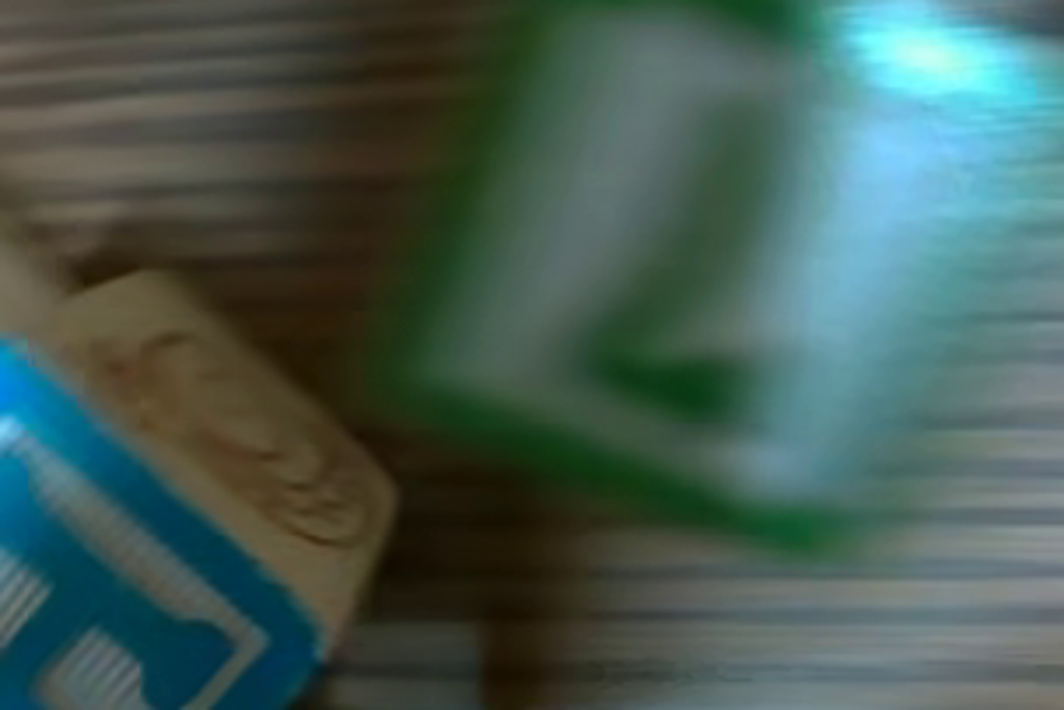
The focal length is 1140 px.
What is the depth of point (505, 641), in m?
0.103
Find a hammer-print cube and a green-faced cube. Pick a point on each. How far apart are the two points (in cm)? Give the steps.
Hammer-print cube: pixel (40, 631), depth: about 7.9 cm
Green-faced cube: pixel (757, 169), depth: about 9.0 cm
Gap across the image: about 6.4 cm
Depth gap = 9.0 - 7.9 = 1.1 cm
Distance = sqrt(gap across the image^2 + depth gap^2) = sqrt(6.4^2 + 1.1^2) = 6.5 cm
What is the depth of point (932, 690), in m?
0.097
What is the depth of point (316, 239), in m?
0.098
